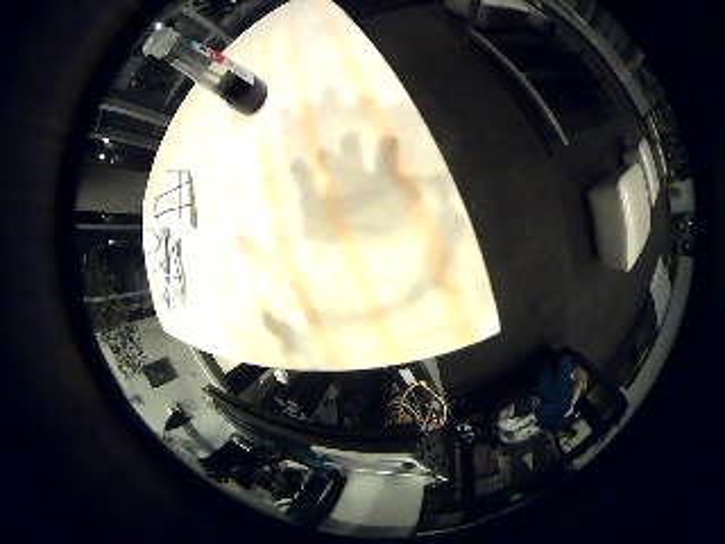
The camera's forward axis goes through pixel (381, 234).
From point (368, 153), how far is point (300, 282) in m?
0.136

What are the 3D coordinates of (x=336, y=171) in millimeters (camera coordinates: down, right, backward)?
(-48, -44, -147)

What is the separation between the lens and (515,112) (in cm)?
68.1

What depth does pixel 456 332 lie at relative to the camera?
12.5 centimetres

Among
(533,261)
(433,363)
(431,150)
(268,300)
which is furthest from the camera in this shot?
(533,261)

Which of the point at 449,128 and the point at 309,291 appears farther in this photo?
the point at 449,128

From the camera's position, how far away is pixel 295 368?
0.486 ft

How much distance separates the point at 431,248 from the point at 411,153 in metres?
0.080

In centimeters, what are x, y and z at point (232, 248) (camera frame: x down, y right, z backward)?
(3.1, -19.6, -16.9)

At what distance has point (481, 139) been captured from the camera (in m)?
0.713

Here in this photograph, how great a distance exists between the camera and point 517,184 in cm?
67.6

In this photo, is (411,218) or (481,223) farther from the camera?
(481,223)

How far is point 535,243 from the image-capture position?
25.51 inches

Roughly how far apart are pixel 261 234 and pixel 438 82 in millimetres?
1094

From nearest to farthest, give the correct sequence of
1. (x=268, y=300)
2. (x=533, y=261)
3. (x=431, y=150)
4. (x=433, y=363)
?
(x=431, y=150) < (x=268, y=300) < (x=433, y=363) < (x=533, y=261)

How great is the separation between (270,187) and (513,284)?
0.941 metres

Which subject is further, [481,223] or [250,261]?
[481,223]

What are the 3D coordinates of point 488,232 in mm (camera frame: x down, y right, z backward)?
(38, 460, -695)

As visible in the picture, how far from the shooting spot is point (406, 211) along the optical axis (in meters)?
0.135

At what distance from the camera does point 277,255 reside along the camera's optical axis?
0.508ft

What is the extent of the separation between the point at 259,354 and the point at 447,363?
90.8cm

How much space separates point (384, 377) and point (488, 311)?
505 mm

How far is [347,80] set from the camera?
151mm
